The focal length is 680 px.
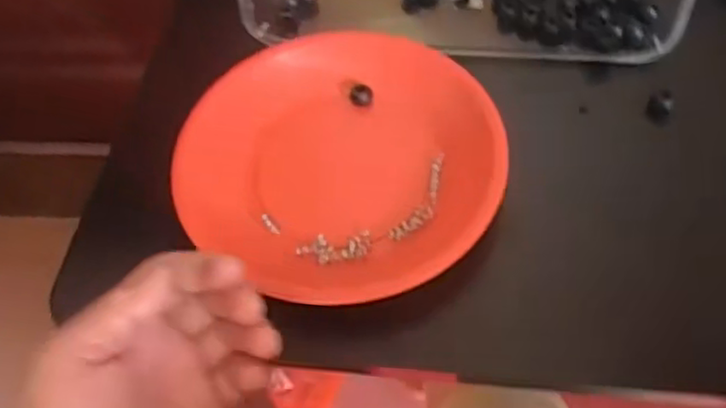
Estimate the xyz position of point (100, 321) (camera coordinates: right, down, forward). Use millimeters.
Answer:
(-103, 46, 274)

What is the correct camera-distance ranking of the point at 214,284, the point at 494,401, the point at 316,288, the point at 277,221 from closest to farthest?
1. the point at 214,284
2. the point at 316,288
3. the point at 277,221
4. the point at 494,401

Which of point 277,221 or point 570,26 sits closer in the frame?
point 277,221

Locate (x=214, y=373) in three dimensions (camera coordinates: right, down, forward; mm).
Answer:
(-69, 78, 324)

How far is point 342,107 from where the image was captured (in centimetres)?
45.3

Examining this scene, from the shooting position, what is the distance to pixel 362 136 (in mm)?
452

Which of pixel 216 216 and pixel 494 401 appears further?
pixel 494 401

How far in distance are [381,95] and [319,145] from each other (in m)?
0.055

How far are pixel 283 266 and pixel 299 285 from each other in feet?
0.065

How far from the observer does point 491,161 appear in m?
0.404

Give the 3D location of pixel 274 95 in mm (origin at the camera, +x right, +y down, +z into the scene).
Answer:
(-58, -72, 445)

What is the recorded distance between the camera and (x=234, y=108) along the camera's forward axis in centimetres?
43.4

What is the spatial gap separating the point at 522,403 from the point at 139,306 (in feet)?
1.435

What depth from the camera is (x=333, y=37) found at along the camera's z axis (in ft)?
1.509

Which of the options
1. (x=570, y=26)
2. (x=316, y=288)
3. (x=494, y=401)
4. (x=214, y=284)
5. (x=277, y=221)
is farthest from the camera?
(x=494, y=401)

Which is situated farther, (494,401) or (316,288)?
(494,401)

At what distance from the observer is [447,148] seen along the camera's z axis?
431 mm

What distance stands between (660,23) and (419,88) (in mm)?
172

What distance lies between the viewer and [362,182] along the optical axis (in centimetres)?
44.1

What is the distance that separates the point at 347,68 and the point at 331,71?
11 mm

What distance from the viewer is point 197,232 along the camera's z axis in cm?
39.1

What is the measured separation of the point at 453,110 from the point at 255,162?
131mm

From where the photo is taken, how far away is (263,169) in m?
0.431
